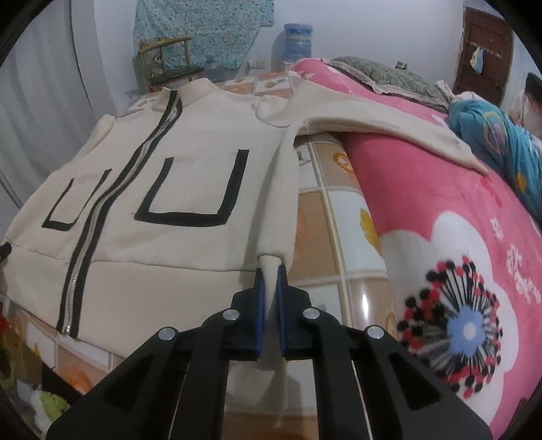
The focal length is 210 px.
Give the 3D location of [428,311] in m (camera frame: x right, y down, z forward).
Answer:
(0.125, 0.070, 0.117)

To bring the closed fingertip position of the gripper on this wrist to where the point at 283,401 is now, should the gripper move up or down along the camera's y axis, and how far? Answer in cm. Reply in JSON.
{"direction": "down", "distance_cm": 7.1}

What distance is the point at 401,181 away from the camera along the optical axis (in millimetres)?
190

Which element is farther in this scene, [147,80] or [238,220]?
[147,80]

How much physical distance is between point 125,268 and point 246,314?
0.466 feet

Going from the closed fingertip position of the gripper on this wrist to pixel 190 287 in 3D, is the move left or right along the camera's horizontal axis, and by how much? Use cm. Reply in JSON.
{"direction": "left", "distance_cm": 6.1}

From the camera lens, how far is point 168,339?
6.0 cm

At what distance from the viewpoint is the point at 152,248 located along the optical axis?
170mm

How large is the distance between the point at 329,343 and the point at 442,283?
13.2 centimetres

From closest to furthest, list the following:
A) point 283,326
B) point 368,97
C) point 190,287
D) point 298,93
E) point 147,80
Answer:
point 283,326 < point 190,287 < point 298,93 < point 368,97 < point 147,80

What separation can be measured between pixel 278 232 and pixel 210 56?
205.0cm

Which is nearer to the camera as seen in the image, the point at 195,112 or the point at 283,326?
the point at 283,326

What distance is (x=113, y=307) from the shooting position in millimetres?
130

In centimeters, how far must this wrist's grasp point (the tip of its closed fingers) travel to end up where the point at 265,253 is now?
2.1

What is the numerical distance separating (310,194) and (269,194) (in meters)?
0.04

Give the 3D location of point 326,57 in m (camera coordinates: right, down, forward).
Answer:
(0.525, -1.512, 1.400)

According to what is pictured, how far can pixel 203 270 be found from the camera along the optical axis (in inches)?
6.16

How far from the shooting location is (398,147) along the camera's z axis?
226 mm

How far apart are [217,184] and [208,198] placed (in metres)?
0.02

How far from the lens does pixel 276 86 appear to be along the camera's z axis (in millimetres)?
452

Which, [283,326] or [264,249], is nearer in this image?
[283,326]

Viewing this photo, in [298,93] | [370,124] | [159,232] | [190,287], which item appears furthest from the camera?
[298,93]

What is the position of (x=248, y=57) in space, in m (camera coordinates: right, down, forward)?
(-0.186, -1.544, 1.487)

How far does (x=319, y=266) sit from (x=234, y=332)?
0.10 m

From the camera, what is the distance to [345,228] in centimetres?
17.1

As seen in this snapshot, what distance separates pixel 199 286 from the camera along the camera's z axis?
147mm

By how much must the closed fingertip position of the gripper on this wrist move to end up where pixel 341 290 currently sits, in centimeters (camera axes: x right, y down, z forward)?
(5.2, 1.2, 0.9)
